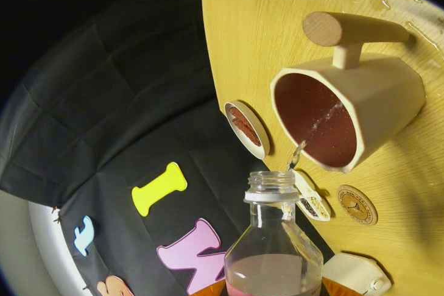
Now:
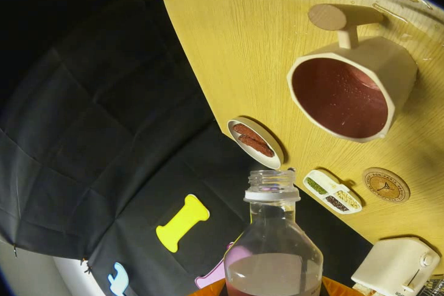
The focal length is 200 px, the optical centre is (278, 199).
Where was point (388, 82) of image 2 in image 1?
[367, 117]
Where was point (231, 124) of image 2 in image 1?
[228, 106]
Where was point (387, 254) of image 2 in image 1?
[345, 267]
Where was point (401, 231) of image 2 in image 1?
[362, 250]
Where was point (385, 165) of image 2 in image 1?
[360, 187]
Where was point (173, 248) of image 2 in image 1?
[143, 212]
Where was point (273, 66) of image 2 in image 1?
[279, 61]
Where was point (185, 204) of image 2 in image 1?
[166, 171]
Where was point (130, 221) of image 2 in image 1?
[110, 177]
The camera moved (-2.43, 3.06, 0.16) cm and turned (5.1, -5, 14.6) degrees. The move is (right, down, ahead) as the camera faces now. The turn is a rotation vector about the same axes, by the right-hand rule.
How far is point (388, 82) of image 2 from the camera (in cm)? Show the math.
Same point in image 1: (367, 117)
Lens distortion: too large to triangulate
Depth ≈ 8.7 cm
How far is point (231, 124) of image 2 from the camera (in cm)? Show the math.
Same point in image 1: (228, 106)
Lens distortion: too large to triangulate
Depth ≈ 53.2 cm
